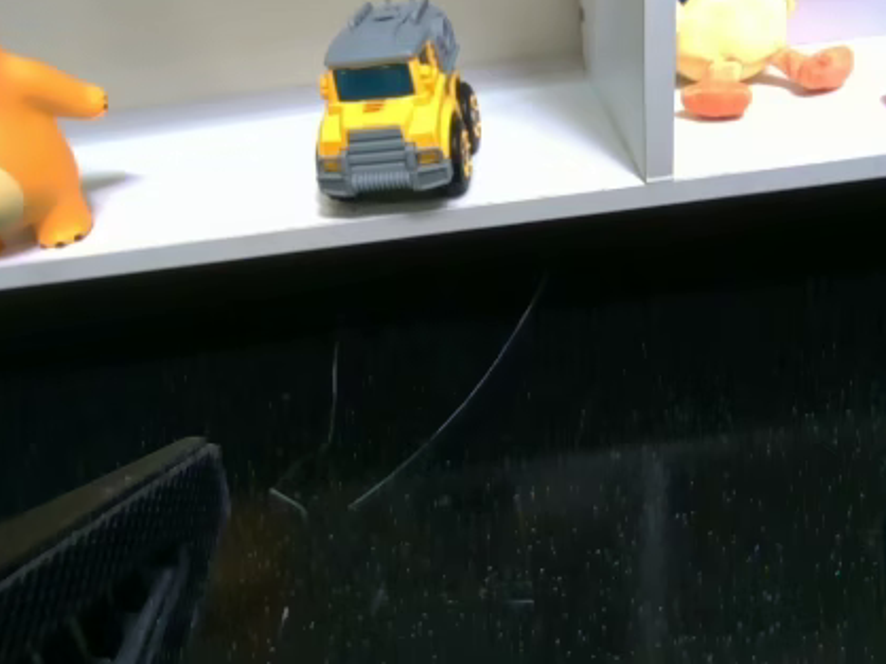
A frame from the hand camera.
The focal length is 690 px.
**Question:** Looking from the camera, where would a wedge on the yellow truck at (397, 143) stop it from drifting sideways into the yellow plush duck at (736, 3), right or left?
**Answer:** Right.

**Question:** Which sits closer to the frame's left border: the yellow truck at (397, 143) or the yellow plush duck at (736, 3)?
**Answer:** The yellow truck.

